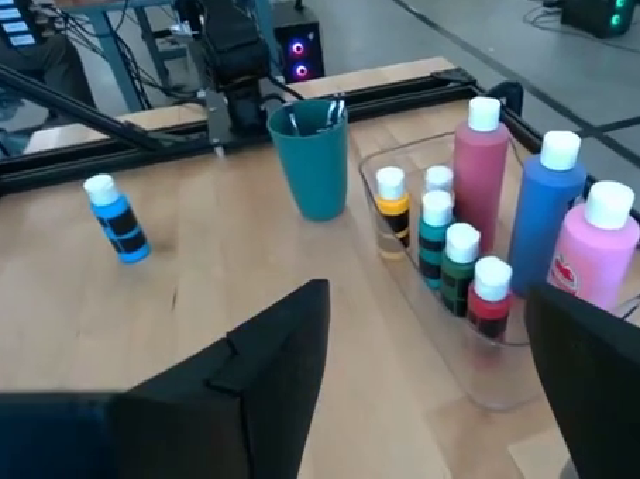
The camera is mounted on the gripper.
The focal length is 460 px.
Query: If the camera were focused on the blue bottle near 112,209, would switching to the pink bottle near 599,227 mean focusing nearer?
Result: yes
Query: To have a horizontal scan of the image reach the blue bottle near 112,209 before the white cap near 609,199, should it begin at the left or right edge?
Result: left
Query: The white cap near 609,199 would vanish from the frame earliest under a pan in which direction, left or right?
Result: left
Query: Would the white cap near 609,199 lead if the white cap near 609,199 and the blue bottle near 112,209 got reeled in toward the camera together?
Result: yes
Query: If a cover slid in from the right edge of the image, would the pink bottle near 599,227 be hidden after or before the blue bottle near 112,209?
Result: before
